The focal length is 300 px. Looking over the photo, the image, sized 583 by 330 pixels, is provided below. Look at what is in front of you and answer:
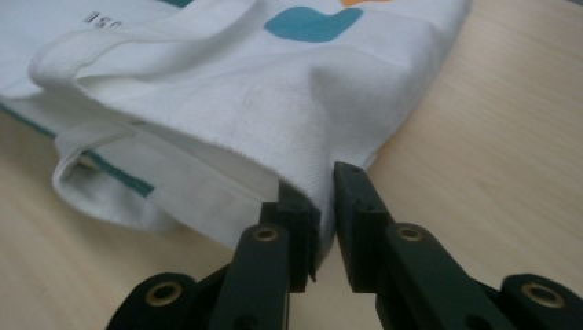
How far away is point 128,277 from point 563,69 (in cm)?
39.3

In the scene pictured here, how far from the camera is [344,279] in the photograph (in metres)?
0.156

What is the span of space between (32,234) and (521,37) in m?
0.440

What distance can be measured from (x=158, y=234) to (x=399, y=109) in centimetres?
15.5

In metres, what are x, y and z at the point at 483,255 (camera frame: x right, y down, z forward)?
(0.110, 0.052, 0.170)

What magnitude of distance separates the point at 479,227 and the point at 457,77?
14.4 centimetres

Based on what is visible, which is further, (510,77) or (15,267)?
(510,77)

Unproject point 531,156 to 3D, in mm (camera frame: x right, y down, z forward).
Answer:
(175, -6, 216)

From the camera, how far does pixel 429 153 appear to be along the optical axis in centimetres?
20.9

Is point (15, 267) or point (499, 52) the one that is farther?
point (499, 52)

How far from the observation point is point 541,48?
0.983 ft

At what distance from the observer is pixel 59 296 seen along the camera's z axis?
142mm

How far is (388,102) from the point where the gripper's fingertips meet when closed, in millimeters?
83

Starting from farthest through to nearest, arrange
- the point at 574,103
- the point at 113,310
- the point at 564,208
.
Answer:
the point at 574,103 → the point at 564,208 → the point at 113,310

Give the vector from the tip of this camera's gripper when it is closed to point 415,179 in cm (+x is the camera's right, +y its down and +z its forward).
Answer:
(7.3, 0.3, 8.3)

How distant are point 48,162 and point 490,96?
328 mm

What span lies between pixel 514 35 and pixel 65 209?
1.376 feet

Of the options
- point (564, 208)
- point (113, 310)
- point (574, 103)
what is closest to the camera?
point (113, 310)

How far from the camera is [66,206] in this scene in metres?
0.167

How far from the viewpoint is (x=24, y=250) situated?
0.152 m

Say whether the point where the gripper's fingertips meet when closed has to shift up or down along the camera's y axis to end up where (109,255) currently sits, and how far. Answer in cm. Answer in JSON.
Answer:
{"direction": "down", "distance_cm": 4.0}

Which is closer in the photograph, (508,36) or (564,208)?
(564,208)

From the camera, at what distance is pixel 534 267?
0.168 meters

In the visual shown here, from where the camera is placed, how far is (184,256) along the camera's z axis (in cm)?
15.6

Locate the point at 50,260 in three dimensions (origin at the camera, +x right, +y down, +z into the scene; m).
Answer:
(-0.122, 0.049, 0.150)

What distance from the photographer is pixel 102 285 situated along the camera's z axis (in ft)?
0.477

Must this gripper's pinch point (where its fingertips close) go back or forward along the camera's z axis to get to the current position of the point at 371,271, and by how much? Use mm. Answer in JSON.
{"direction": "back", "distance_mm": 36}
